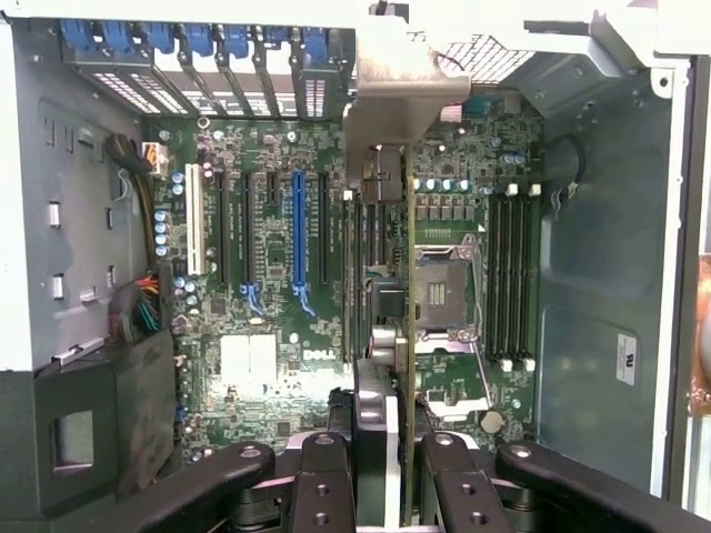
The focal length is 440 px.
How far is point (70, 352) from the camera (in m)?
0.238
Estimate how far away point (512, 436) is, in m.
0.388
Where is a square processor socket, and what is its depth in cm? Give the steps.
Position in the image: (442, 293)
Opposite edges: (443, 260), (443, 328)
Apparent span = 328 - 260 = 68 px
Physical span ~ 5.8 cm
Distance from the camera = focal length * physical span / apparent span = 440 * 5.8 / 68 = 37.5 cm
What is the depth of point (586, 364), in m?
0.313
